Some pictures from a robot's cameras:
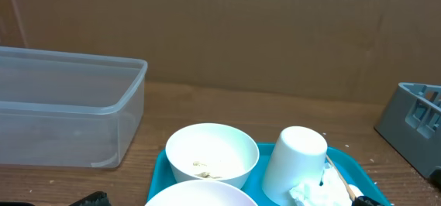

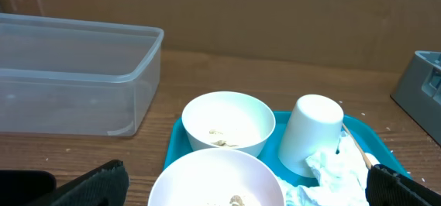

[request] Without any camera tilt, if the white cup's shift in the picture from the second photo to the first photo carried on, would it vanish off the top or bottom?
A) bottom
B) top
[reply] A
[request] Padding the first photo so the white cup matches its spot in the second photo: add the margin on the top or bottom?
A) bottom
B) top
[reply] A
